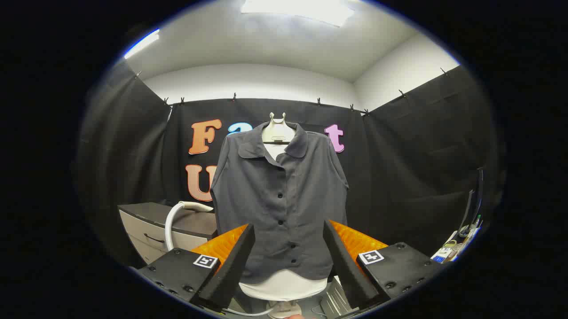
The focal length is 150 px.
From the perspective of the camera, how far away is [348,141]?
46.94 inches

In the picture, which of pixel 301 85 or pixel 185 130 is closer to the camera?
pixel 185 130

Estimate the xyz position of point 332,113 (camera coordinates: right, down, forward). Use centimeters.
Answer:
(42.1, -56.1, 125.0)

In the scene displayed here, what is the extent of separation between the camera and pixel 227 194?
396 mm

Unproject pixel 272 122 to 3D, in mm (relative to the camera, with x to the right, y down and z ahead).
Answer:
(-57, -182, 520)

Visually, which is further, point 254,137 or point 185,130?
point 185,130

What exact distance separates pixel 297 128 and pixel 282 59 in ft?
7.675

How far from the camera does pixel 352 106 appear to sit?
133.3cm

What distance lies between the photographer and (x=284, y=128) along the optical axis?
516 millimetres

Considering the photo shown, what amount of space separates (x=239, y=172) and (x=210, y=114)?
39.77 inches

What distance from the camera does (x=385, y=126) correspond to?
1.107 m

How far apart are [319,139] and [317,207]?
0.269 m

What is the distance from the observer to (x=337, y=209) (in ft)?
1.343

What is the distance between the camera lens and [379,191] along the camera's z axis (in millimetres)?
1060

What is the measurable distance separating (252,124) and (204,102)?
59.4 cm

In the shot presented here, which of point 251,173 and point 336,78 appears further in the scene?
point 336,78

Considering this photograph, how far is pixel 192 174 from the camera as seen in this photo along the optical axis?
978 mm
